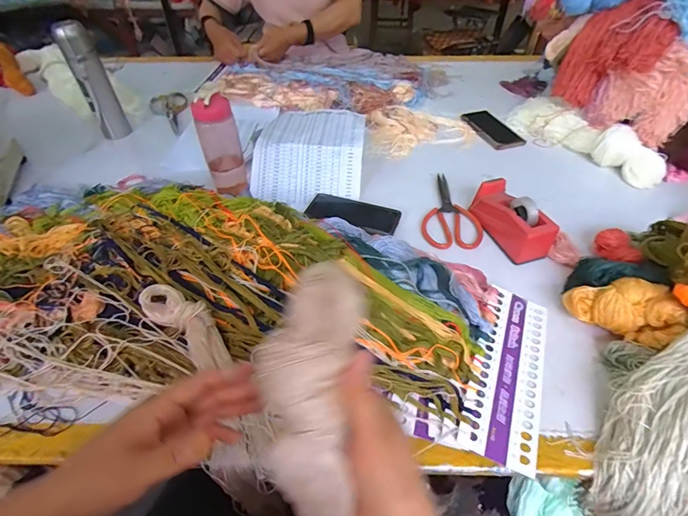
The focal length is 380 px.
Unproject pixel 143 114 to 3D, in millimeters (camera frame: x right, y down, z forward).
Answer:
(-507, -363, 961)

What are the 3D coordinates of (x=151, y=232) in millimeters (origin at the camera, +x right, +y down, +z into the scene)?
(-288, -39, 570)

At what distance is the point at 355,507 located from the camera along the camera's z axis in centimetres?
25.9

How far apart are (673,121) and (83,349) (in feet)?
3.612

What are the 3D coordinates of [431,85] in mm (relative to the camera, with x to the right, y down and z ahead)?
(242, -475, 1046)

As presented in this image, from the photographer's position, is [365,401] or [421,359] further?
[421,359]

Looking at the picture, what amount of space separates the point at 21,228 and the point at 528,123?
1.015 metres

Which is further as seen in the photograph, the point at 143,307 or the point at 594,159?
the point at 594,159

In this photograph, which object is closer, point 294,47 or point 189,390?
point 189,390

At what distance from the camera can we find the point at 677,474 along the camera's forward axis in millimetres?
368

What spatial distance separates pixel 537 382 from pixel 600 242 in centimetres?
27.5

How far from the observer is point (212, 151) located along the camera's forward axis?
69.9 centimetres

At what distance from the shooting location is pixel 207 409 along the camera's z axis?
33.1cm

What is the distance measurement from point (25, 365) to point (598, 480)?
0.690 m

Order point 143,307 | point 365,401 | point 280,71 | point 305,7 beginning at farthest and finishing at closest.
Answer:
point 305,7 > point 280,71 > point 143,307 > point 365,401

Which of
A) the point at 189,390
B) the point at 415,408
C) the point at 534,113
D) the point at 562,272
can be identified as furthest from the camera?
the point at 534,113

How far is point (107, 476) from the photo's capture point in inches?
10.35

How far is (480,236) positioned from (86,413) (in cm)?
61.8

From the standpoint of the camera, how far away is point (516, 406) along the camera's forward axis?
0.453m

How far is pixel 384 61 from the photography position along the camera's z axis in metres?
1.081

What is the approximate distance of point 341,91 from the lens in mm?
964

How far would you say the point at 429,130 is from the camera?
2.898ft

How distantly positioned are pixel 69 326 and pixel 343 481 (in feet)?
1.470
